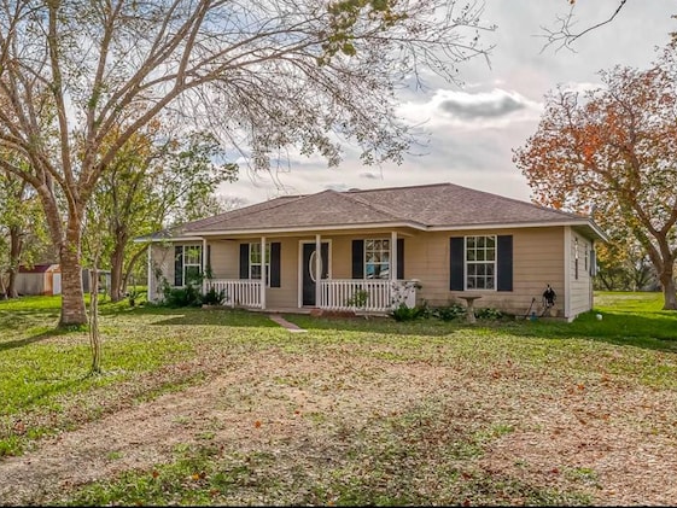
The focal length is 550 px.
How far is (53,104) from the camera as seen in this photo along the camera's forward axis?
418 inches

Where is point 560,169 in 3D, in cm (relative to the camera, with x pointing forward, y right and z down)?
(1977, 805, -306)

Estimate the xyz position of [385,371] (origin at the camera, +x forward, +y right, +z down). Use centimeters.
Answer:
(706, 61, 150)

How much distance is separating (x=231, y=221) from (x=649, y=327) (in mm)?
11759

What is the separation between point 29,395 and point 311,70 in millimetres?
6254

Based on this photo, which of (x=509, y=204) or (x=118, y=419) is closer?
(x=118, y=419)

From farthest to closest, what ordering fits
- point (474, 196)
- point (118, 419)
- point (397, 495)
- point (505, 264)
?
point (474, 196)
point (505, 264)
point (118, 419)
point (397, 495)

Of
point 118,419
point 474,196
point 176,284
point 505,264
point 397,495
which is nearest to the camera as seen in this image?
point 397,495

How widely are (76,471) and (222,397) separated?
2047mm

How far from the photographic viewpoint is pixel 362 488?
3.38 metres

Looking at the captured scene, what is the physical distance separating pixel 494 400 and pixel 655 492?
236cm

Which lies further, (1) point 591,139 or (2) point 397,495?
(1) point 591,139

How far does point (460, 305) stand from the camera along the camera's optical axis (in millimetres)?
13932

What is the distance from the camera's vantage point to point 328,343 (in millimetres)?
9322

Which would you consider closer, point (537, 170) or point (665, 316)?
point (665, 316)

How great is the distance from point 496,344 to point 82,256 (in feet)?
22.0

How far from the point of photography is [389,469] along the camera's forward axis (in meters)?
3.68

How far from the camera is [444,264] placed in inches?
565

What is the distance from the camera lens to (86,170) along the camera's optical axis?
11008mm

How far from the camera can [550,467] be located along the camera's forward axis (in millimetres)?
3679

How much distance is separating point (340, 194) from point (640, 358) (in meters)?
11.1

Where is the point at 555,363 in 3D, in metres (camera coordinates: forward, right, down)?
(7.60, 3.03, 1.53)

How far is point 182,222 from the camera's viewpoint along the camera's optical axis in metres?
19.8
